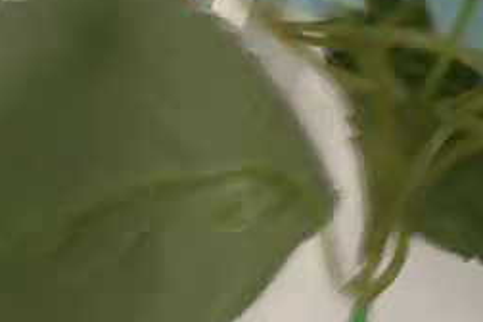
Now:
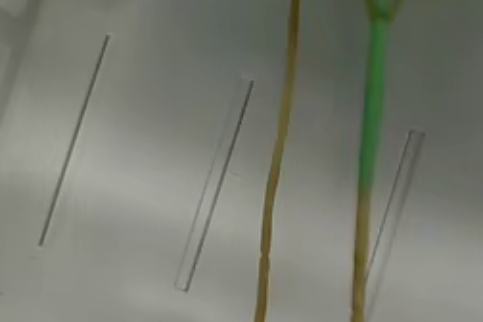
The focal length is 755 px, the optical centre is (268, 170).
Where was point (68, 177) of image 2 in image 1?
out of view
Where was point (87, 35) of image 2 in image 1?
out of view
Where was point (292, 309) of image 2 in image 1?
out of view
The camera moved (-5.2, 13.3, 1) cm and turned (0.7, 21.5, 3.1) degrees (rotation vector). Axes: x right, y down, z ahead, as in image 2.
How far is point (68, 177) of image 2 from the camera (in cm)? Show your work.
Same point in image 1: out of view, so can't triangulate
Depth by eye: about 25.3 cm
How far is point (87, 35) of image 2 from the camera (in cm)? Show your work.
Same point in image 1: out of view, so can't triangulate
Depth by eye: about 25.5 cm
